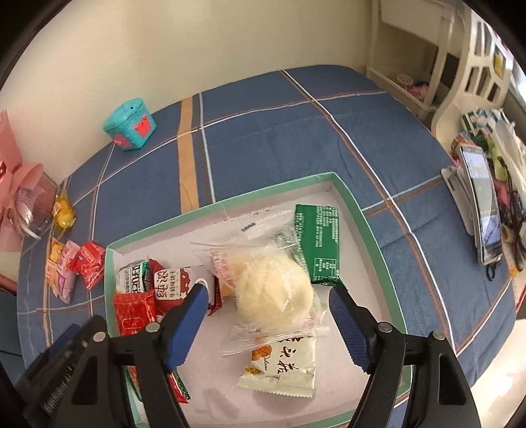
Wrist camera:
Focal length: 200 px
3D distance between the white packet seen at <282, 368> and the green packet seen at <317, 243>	4.4 in
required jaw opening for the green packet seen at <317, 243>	1.4 in
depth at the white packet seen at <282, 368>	5.5 in
